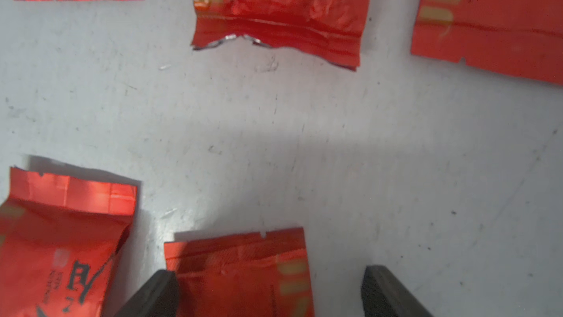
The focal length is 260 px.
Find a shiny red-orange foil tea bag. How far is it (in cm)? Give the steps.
Pixel: (239, 297)
Edges: (179, 300), (311, 289)
Size in pixels = √((311 − 179)² + (300 − 289)²) = 132 px
Real size ≈ 4.5 cm
Depth = focal length × real size ÷ size in pixels = 260 × 4.5 ÷ 132 = 8.9 cm
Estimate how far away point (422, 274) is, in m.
0.093
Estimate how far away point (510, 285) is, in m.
0.089
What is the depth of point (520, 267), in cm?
8.8
